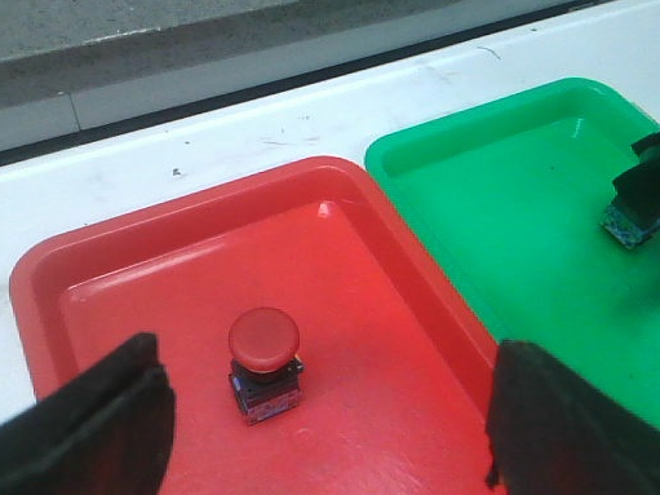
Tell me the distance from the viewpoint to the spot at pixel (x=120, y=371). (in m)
~0.092 metres
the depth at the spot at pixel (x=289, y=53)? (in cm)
~56.8 centimetres
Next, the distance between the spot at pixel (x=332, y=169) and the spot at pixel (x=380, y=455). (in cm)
~21.6 centimetres
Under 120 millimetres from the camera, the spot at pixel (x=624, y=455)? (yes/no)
yes
